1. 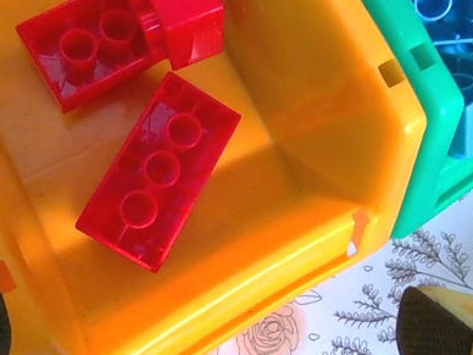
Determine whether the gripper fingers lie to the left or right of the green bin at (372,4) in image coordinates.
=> left
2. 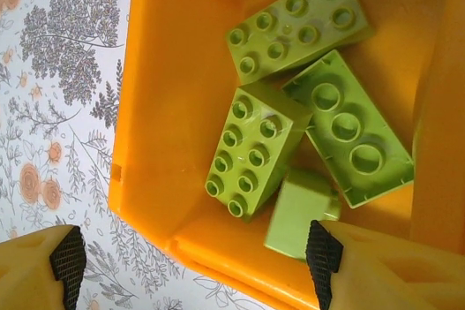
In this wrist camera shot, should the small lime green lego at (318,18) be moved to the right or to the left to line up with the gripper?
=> left
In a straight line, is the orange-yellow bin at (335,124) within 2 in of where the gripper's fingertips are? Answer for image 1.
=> nope
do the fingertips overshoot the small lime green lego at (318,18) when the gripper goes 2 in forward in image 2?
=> nope
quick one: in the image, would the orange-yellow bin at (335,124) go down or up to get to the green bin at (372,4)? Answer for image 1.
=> up
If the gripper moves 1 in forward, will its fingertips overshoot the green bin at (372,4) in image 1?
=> nope
